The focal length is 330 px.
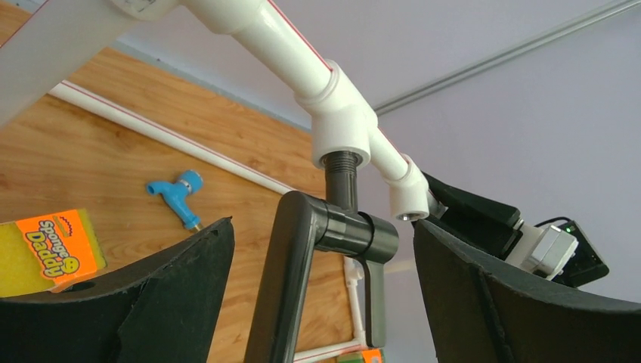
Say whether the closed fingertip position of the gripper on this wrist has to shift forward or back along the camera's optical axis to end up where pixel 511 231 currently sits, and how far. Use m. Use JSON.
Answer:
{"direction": "forward", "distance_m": 0.206}

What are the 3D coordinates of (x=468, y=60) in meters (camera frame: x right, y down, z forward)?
(0.403, -0.354, 0.921)

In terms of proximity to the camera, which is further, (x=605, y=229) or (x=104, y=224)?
(x=605, y=229)

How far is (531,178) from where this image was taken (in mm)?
873

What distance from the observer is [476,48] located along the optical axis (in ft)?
2.859

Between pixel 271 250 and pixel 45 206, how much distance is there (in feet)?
1.241

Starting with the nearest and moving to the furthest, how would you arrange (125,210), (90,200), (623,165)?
(90,200) < (125,210) < (623,165)

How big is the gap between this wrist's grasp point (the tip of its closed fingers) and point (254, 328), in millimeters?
60

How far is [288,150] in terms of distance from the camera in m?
0.928

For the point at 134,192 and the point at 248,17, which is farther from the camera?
the point at 134,192

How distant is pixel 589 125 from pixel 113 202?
105.3cm

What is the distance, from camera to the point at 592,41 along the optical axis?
84.0cm

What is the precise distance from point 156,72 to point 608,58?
1.059m

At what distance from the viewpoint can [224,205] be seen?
64.1cm

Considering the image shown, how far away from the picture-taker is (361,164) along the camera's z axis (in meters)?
0.209

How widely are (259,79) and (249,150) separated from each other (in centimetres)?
17.1

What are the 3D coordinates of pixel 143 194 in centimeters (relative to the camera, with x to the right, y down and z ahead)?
(-28.0, 1.5, 49.6)

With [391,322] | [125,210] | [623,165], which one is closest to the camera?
[125,210]

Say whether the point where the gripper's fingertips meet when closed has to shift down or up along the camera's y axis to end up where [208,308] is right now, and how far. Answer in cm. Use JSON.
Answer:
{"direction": "down", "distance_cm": 2.7}

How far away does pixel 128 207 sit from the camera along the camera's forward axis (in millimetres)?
469

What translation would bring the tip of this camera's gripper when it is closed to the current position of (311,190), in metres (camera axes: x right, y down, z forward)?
(-0.042, 0.001, 0.825)

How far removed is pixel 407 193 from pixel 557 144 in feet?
2.504

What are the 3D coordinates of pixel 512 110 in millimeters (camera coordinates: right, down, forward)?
(523, -207, 909)

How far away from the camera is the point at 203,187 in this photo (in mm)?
607

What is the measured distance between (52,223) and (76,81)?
0.797 ft

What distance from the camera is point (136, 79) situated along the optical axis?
1.806 ft

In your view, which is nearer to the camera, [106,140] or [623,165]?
[106,140]
